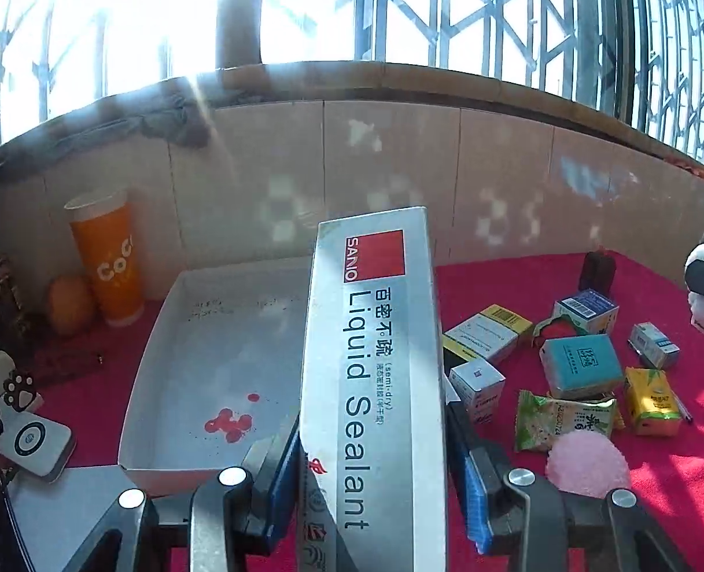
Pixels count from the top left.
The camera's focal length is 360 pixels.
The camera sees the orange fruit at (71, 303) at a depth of 347 mm.
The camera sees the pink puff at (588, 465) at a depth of 178 mm.
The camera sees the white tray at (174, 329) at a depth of 369 mm.
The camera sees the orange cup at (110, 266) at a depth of 354 mm.
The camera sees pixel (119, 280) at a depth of 370 mm.
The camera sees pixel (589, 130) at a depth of 580 mm.
